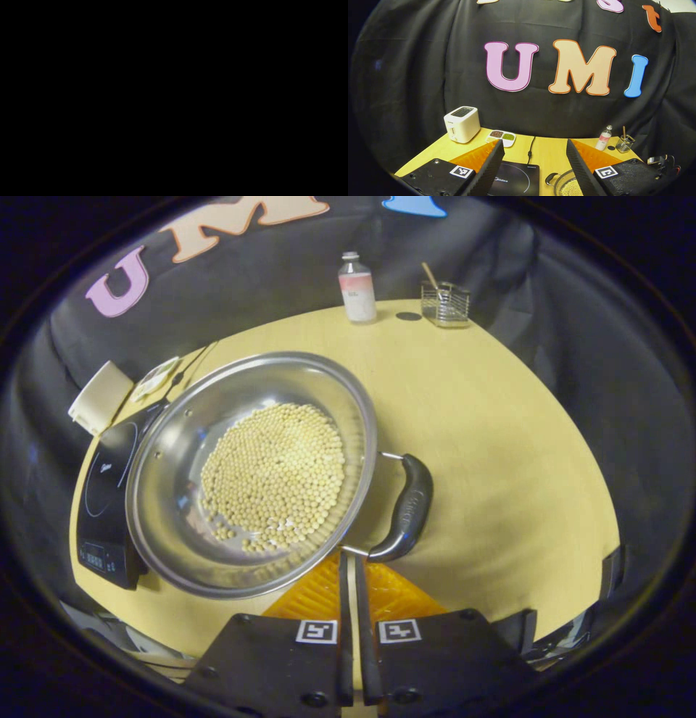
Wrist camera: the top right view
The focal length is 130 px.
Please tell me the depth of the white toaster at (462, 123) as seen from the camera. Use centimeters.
54.9 cm

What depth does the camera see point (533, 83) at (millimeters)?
633 mm

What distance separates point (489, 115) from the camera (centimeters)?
75.0 cm

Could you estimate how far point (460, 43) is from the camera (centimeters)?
65.5 cm

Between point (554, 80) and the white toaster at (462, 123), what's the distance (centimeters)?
50.9 cm

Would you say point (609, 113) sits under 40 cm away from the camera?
No

